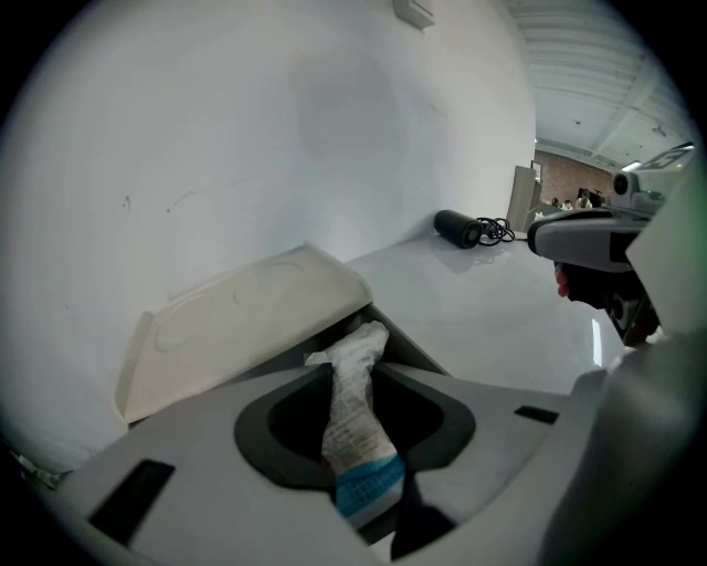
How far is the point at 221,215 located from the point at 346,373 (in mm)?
237

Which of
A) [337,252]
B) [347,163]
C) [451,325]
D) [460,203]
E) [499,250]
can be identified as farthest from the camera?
[460,203]

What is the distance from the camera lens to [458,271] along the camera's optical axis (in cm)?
28.8

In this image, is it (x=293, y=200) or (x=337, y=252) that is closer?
(x=293, y=200)

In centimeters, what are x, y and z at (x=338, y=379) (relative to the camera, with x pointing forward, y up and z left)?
(9.3, -5.9, 0.9)

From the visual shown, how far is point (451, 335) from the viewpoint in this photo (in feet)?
0.62

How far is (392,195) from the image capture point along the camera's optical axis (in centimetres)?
31.2

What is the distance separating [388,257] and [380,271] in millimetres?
52

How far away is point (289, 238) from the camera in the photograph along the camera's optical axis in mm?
245

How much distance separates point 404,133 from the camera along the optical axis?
25.5 cm

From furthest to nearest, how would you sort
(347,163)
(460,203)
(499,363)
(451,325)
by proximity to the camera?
(460,203) > (347,163) > (451,325) > (499,363)

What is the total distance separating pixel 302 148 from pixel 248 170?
8.0cm

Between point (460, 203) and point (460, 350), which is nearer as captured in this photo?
point (460, 350)

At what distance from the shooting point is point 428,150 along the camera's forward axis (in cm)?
30.3

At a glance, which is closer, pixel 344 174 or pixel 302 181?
pixel 302 181

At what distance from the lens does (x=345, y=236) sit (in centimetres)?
29.9

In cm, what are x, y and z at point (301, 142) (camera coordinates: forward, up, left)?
(18.5, 19.6, 7.3)

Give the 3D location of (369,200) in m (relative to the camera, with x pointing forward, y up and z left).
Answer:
(0.290, 0.153, -0.029)

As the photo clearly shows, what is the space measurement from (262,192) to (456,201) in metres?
0.52

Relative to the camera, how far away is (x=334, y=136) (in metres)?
0.20

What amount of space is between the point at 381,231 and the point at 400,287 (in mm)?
137

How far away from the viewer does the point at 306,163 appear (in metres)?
0.20

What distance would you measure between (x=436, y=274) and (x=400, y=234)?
13.8cm
